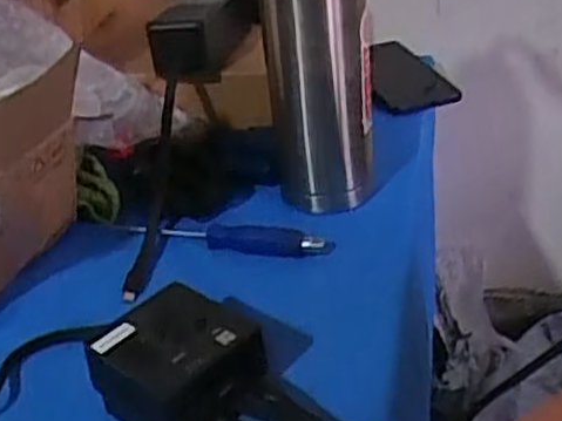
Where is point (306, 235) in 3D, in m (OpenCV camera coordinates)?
(0.019, 0.018, 0.608)

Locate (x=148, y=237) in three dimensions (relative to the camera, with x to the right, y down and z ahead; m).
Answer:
(-0.103, 0.021, 0.635)

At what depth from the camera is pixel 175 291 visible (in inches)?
19.44

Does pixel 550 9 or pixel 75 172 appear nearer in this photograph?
pixel 75 172

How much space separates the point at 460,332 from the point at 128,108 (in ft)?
1.691

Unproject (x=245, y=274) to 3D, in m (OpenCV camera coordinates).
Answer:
(-0.027, 0.050, 0.638)

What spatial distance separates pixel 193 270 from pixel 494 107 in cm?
40.2

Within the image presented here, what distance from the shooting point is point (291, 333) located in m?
0.497

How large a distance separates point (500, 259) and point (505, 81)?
23.4 centimetres

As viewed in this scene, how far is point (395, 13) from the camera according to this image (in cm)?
84.2

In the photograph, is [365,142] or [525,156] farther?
[525,156]

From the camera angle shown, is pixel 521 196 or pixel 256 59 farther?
pixel 521 196

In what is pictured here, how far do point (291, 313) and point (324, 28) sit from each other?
0.244 m

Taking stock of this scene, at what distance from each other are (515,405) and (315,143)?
21.18 inches

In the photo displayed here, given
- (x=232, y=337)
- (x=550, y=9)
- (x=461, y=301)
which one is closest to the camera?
(x=232, y=337)

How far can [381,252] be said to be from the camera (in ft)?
2.388

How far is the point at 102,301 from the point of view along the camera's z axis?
1.853 ft

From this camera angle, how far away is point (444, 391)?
97.5 centimetres

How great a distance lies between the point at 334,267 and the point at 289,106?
144 mm

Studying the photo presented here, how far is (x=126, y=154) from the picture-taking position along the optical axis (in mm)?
699

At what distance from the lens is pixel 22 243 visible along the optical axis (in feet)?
1.995

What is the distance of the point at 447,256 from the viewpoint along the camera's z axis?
3.076 feet

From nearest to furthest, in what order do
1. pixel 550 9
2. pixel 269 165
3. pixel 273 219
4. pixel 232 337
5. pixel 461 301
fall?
pixel 232 337, pixel 273 219, pixel 269 165, pixel 550 9, pixel 461 301
